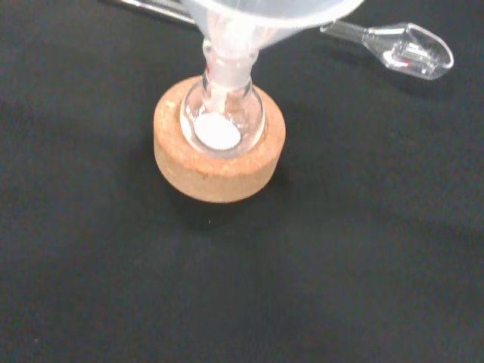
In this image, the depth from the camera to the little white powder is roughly 26 cm.
